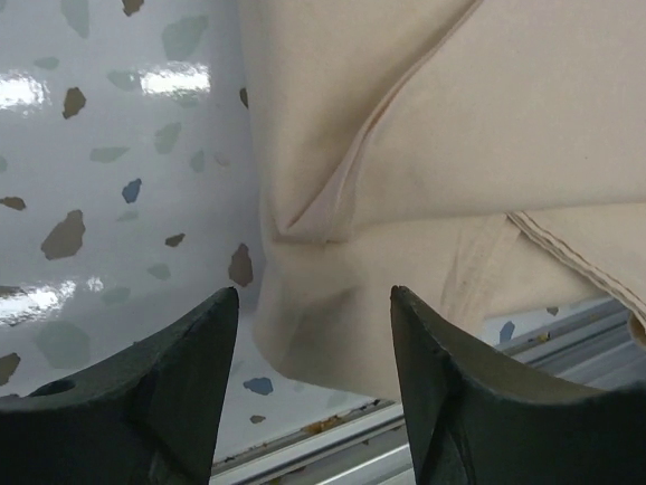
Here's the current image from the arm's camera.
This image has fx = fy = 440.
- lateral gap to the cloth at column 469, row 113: Right: 6 cm
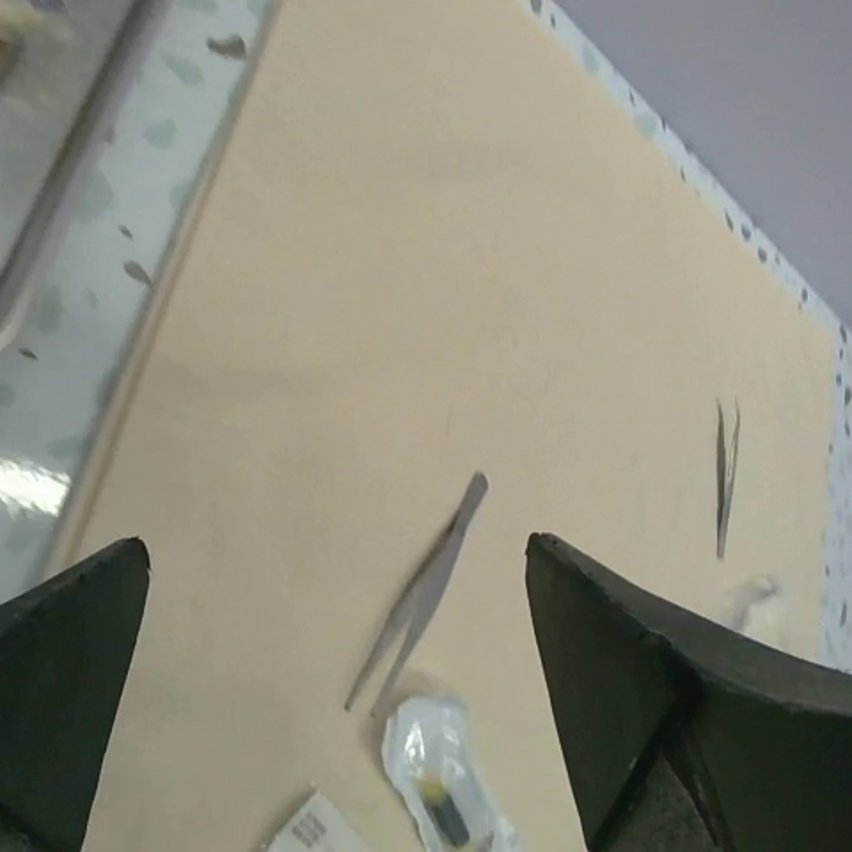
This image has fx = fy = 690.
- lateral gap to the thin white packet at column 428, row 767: Right: 3 cm
